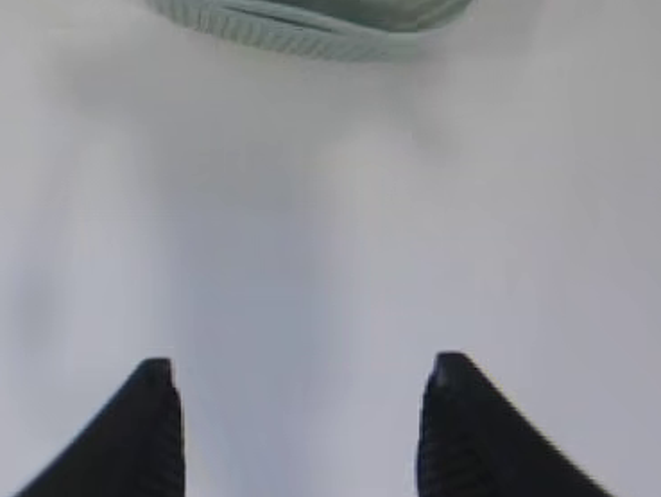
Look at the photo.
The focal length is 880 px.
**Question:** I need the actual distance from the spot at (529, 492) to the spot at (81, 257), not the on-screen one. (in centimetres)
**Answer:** Just about 33.7 centimetres.

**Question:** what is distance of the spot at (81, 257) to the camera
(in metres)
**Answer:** The spot at (81, 257) sits about 0.395 metres away.

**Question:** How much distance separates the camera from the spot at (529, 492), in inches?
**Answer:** Approximately 3.4 inches.

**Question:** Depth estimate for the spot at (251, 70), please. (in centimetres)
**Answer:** That's 41.7 centimetres.

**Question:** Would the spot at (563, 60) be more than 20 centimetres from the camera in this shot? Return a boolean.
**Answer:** True

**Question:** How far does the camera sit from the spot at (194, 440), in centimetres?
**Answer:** About 40.0 centimetres.

